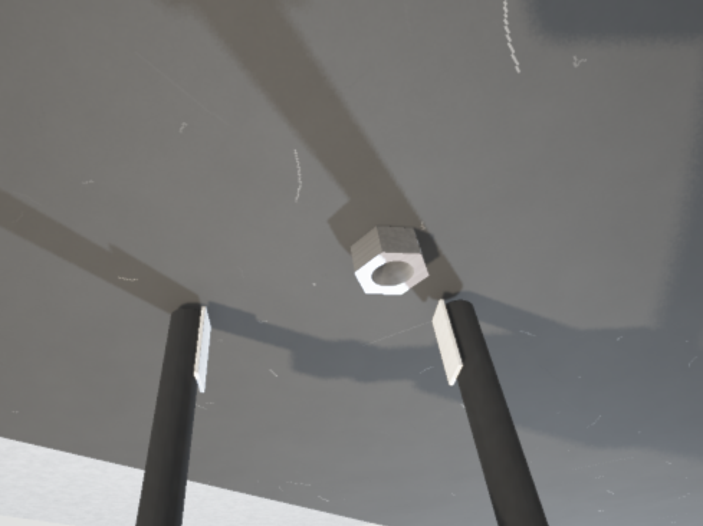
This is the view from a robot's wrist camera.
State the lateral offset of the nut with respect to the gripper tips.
1.3cm right.
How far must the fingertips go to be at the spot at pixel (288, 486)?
Roughly 18.4cm.
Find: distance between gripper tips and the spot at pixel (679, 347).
Roughly 13.4cm.
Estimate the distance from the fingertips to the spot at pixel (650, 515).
Roughly 42.5cm.
